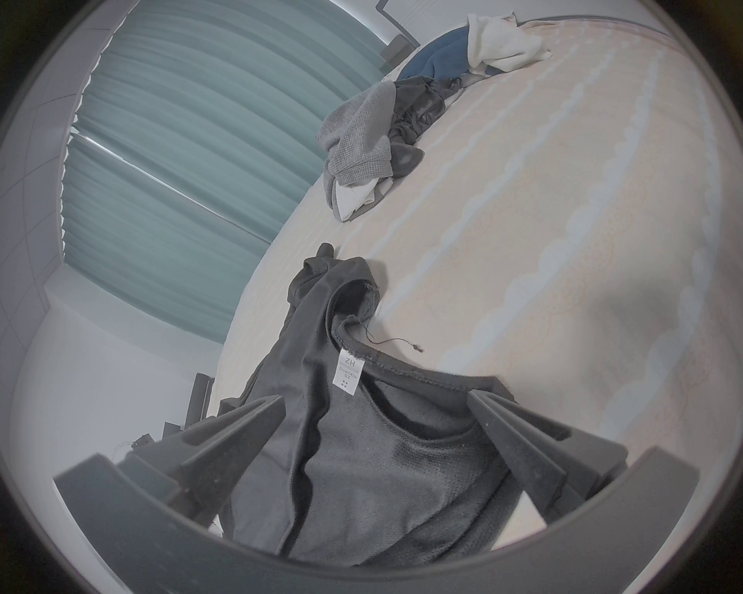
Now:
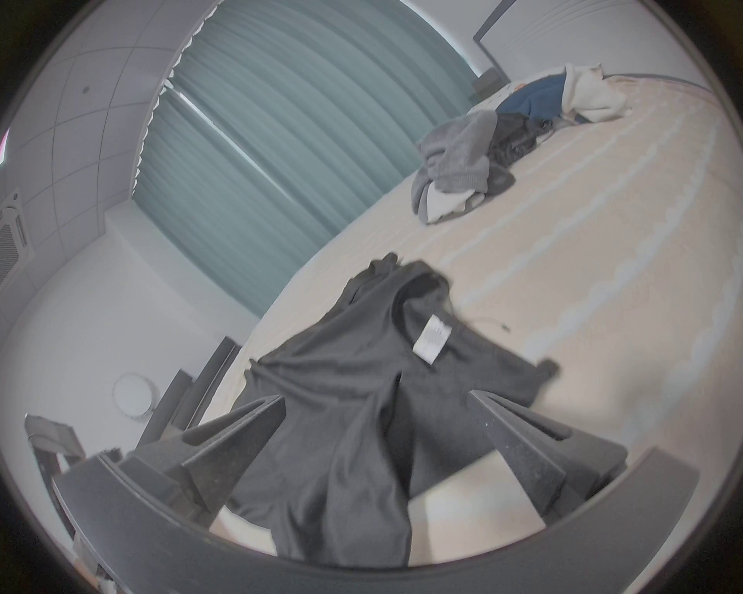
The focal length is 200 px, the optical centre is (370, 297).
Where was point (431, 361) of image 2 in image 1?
[352, 394]
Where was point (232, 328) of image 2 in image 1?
[200, 363]
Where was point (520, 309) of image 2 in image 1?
[431, 323]
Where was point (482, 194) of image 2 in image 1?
[389, 178]
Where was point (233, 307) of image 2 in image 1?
[195, 341]
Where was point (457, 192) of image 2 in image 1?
[362, 184]
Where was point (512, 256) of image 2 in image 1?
[421, 254]
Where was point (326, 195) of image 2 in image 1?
[254, 201]
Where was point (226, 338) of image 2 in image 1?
[198, 375]
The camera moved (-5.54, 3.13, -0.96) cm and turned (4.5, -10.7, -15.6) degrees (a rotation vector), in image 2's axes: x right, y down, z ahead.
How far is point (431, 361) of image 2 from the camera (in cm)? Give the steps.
Same point in image 1: (352, 394)
Lens distortion: small
Corrected for the turn = (352, 394) rotated by (-4.5, 10.7, 15.6) degrees = (361, 409)
Disparity in x = 361 - 431 = -70 px
Pixels from centre = 361 - 370 = -9 px
Depth = (focal length * move right - pixels from centre * move ahead) / disparity = (200 * (-5.54) - (-9) * (-0.96)) / (-70) = (-1108 - 8.64) / (-70) = -1116.64 / (-70) = 16.0 cm
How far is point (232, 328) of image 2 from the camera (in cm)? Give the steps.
Same point in image 1: (200, 363)
Lens distortion: too large to triangulate
Depth by eye: about 216.1 cm
